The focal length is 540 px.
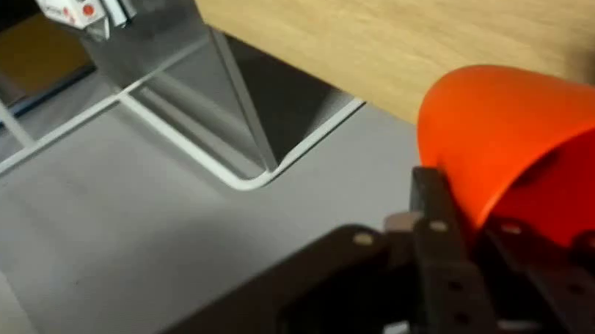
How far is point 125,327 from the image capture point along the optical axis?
97.9cm

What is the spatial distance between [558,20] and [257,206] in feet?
2.64

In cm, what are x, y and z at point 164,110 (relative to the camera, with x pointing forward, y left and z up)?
(132.4, 31.9, 13.6)

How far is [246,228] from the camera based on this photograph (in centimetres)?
105.1

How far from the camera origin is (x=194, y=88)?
1052 mm

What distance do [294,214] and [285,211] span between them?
0.02m

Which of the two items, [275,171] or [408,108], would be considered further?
[275,171]

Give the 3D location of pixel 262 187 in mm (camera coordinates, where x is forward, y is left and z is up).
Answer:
(1120, 72, -43)

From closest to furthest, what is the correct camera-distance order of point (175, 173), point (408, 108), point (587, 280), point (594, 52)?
point (587, 280)
point (594, 52)
point (408, 108)
point (175, 173)

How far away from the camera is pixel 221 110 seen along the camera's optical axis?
1015mm

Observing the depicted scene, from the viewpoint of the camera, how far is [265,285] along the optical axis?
105 millimetres

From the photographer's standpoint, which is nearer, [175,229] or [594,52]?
[594,52]

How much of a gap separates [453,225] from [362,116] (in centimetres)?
105.5

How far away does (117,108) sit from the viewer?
1468 mm

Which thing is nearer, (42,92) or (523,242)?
(523,242)

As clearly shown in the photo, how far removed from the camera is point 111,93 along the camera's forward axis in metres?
1.54

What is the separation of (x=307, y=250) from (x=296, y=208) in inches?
36.87

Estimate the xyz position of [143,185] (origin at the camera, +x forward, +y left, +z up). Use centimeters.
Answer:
(122.6, 34.1, -4.1)

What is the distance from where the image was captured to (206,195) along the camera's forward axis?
45.08 inches

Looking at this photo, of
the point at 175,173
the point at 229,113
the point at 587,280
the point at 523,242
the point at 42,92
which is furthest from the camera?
the point at 42,92

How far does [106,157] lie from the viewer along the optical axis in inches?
52.78

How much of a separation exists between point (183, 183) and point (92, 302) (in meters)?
0.30

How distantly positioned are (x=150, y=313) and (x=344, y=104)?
1.899 feet
